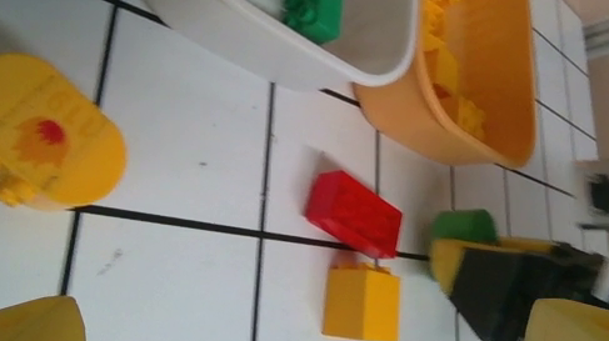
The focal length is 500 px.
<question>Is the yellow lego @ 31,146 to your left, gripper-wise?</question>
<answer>Yes.</answer>
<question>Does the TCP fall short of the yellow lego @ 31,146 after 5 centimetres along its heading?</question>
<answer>Yes.</answer>
